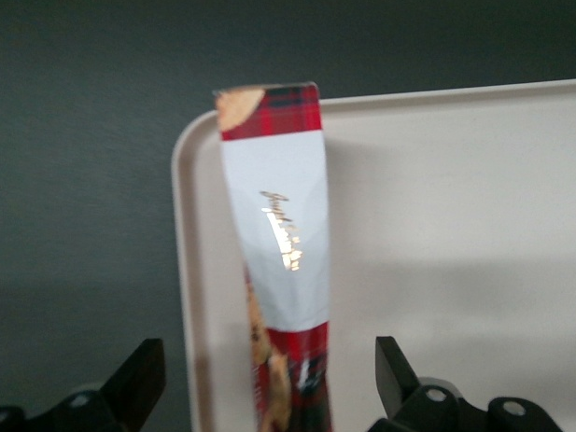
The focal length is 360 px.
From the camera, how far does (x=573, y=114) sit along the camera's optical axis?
216 millimetres

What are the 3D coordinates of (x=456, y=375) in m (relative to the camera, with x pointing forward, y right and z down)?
(0.214, 0.102, 0.097)

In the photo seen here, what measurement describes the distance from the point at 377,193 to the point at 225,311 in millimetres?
116

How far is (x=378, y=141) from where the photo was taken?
219 mm

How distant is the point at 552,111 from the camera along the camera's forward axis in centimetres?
21.6

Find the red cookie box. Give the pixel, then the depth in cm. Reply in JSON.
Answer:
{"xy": [277, 246], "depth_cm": 13.2}

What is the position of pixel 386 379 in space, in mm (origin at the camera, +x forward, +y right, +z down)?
(126, 35, 58)

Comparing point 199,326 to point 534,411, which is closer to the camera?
point 534,411

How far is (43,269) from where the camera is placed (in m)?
0.223

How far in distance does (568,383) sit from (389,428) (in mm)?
202

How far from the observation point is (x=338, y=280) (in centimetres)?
21.7

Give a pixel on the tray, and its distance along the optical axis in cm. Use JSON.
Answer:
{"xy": [459, 228], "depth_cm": 21.6}

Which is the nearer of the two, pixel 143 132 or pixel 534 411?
pixel 534 411

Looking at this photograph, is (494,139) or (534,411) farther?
(494,139)

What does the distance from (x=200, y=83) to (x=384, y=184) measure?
128 mm

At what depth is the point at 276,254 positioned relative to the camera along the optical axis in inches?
5.19

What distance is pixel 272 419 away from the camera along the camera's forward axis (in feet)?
0.472

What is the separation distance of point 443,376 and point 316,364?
0.398ft

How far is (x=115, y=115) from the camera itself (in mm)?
225
